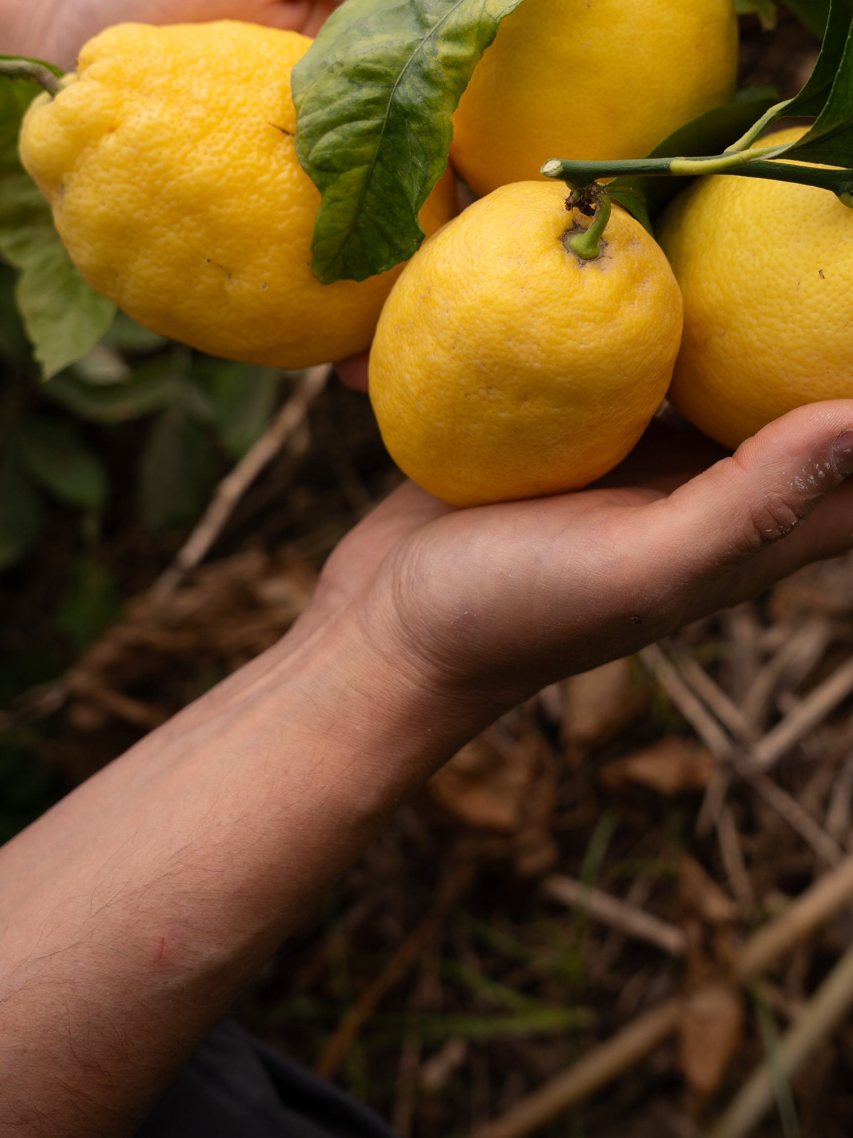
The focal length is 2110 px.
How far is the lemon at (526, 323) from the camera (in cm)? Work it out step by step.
Edge pixels: (526, 180), (526, 497)
True size ≈ 7.3 cm
Size in the image = 497 - 180 = 317 px
Distance = focal length · true size / size in the image = 2110 · 7.3 / 317 = 48.6 cm
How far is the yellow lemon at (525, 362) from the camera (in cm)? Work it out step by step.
Edge pixels: (525, 180), (525, 498)
True size ≈ 7.3 cm
Size in the image = 498 - 180 = 318 px
Distance = focal length · true size / size in the image = 2110 · 7.3 / 318 = 48.4 cm
